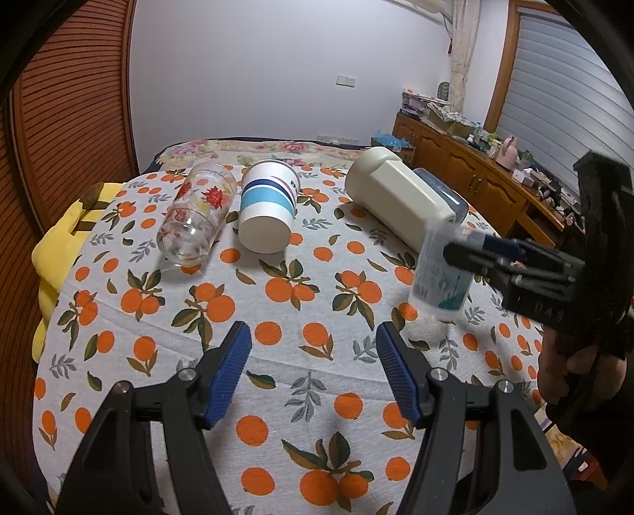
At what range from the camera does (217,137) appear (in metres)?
1.793

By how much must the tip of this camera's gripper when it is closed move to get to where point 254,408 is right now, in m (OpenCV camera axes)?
(-0.040, 0.061, 0.006)

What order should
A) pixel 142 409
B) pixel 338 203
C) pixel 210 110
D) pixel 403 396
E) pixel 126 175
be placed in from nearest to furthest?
pixel 142 409, pixel 403 396, pixel 338 203, pixel 126 175, pixel 210 110

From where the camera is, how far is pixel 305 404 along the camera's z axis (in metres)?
0.145

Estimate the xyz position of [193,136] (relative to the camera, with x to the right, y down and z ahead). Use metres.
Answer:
(-1.051, -1.102, 1.710)

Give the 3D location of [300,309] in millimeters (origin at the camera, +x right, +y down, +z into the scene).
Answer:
(-13, 39, 201)

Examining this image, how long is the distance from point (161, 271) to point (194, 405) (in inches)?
7.17

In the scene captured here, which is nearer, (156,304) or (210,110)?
(156,304)

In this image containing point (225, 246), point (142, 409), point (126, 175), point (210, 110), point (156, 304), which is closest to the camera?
point (142, 409)

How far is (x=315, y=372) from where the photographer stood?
0.163 m

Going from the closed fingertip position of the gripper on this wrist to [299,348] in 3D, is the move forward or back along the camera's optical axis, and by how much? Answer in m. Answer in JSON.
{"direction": "forward", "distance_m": 0.045}

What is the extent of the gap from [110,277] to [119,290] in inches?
0.98

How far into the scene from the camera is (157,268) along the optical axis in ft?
0.665

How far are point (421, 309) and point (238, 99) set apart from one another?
2.104 metres

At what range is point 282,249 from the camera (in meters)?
0.238

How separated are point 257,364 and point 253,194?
151mm

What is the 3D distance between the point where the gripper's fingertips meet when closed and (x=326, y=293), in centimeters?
8.9

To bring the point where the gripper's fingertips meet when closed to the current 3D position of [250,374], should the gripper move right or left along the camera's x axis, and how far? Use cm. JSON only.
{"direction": "left", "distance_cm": 4.5}

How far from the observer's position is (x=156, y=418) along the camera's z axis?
5.6 centimetres

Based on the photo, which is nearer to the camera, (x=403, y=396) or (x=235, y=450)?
(x=403, y=396)

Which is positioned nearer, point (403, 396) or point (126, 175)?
point (403, 396)

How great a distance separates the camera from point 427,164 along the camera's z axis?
1714mm

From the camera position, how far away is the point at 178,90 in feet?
4.473

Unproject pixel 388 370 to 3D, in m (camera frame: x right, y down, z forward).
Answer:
(0.032, 0.047, 0.096)

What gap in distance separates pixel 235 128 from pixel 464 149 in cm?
182.1

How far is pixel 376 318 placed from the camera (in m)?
0.207

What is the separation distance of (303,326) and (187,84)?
2.150 meters
